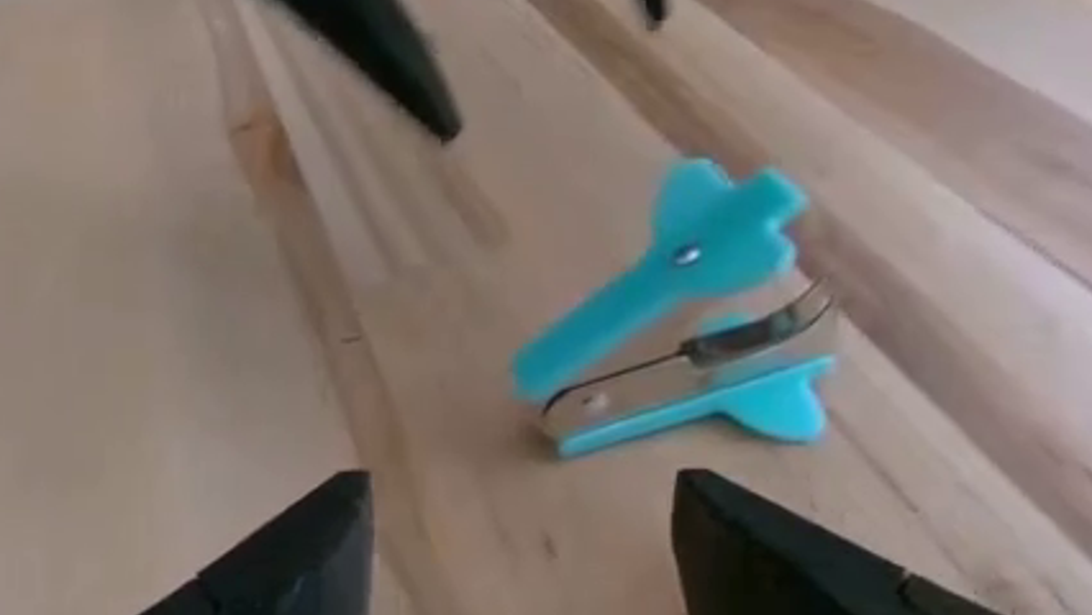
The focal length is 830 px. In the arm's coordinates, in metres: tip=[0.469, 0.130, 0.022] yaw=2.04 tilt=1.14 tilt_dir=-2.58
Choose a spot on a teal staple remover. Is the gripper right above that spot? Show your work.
Teal staple remover: at (739, 372)
Going straight down, the gripper lands at: (561, 602)
Offset right in the image ≈ 0.036 m
Offset up in the image ≈ 0.037 m
Image right, in the arm's axes = (cos(yaw), sin(yaw)) = (cos(2.04), sin(2.04)) = (-0.452, 0.892)
Image up, in the arm's axes = (-sin(yaw), cos(yaw)) = (-0.892, -0.452)
Move = offset right * image right + offset up * image up = 0.036 * (-0.452, 0.892) + 0.037 * (-0.892, -0.452) = (-0.049, 0.015) m
New position = tip + move = (0.469, 0.130) + (-0.049, 0.015) = (0.420, 0.145) m
Distance to move = sqrt((-0.049)^2 + 0.015^2) = 0.051 m
Lined up (within 0.02 m)? 0.051 >= 0.02, so no
